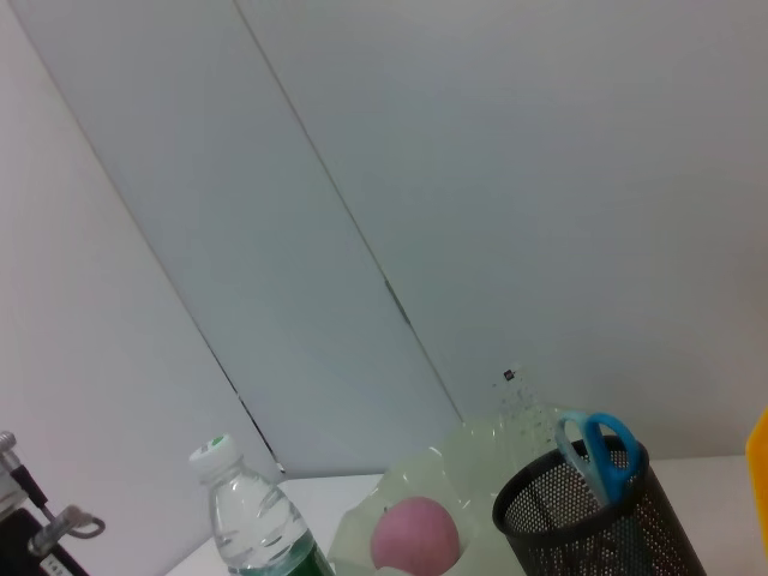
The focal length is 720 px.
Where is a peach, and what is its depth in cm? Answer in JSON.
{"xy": [413, 535], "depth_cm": 52.6}
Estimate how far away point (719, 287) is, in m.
0.455
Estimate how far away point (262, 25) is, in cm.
62.7
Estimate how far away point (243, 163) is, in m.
0.739
